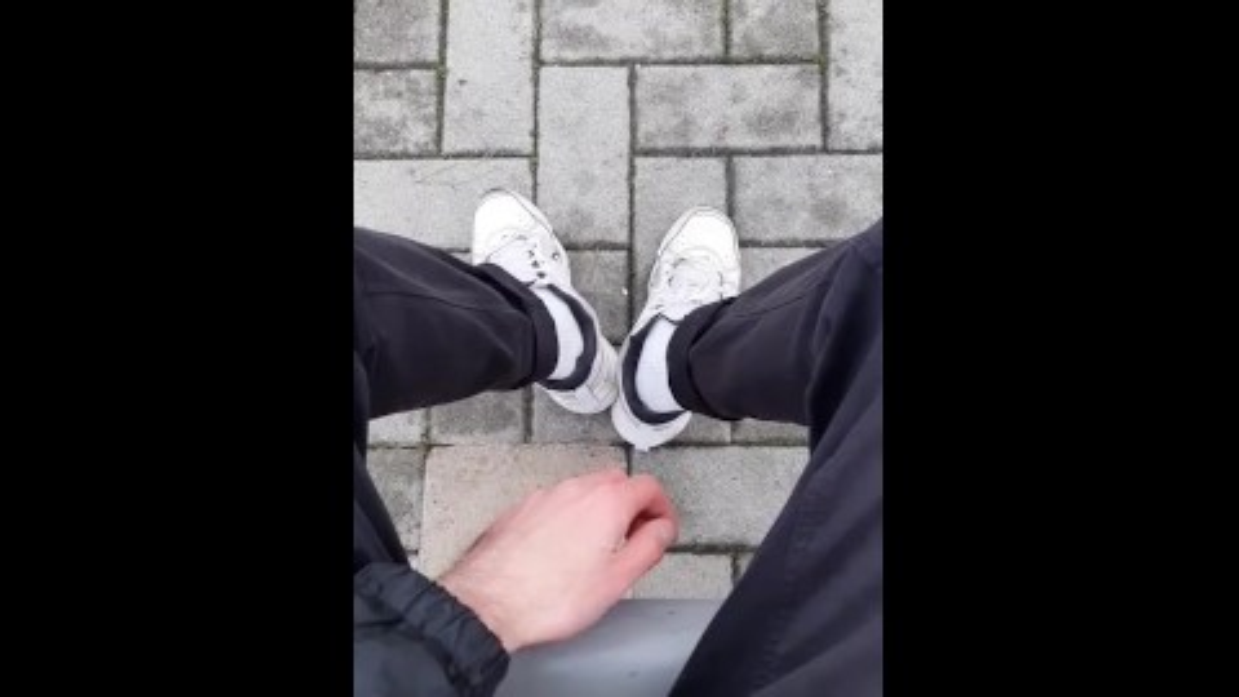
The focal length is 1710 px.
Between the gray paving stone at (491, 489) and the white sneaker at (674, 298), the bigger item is the white sneaker.
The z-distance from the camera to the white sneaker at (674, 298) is 5.7 feet.
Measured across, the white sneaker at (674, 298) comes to 0.3 feet.
